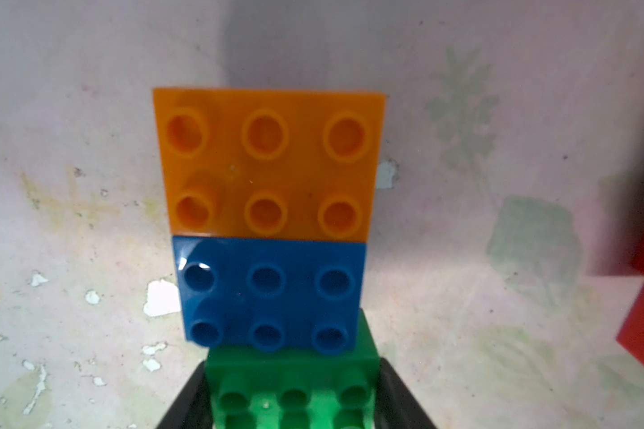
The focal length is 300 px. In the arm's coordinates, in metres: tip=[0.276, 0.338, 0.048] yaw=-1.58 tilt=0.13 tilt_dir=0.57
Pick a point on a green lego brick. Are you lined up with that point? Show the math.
Green lego brick: at (291, 398)
Going straight down, the gripper lands at: (287, 371)
Error right in the picture ≈ 0.002 m
Error up in the picture ≈ 0.006 m (as if seen from straight overhead; perspective puts the point's pixel below the landing spot)
Picture right, in the arm's axes = (cos(yaw), sin(yaw)) = (cos(-1.58), sin(-1.58)) = (-0.009, -1.000)
Picture up, in the arm's axes = (-sin(yaw), cos(yaw)) = (1.000, -0.009)
Move = error right * picture right + error up * picture up = 0.002 * (-0.009, -1.000) + 0.006 * (1.000, -0.009) = (0.006, -0.002) m
Target = tip + move = (0.276, 0.338) + (0.006, -0.002) = (0.282, 0.336) m
Length of the move = sqrt(0.006^2 + (-0.002)^2) = 0.006 m
Lined up (within 0.02 m)? 0.006 < 0.02, so yes
